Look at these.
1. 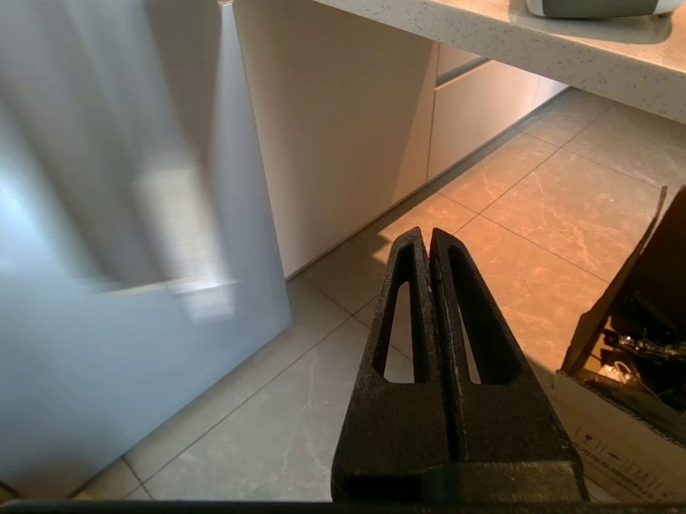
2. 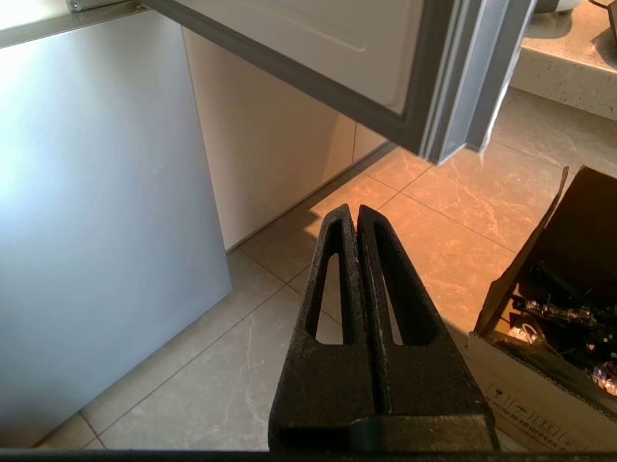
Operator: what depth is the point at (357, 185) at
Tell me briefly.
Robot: It's about 154.7 cm away.
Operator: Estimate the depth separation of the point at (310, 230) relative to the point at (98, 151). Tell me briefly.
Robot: Around 68.4 cm, I think.
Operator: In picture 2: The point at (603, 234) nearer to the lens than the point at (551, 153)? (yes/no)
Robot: Yes.
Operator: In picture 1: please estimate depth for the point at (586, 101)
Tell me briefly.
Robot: 194.3 cm from the camera.
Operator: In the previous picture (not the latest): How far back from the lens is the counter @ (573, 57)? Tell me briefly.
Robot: Estimated at 41.4 cm.
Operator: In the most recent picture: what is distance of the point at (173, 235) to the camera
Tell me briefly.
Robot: About 90.7 cm from the camera.
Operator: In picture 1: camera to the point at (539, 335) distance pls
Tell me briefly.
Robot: Around 114.1 cm.
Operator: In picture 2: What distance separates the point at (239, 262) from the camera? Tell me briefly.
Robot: Maybe 128.1 cm.
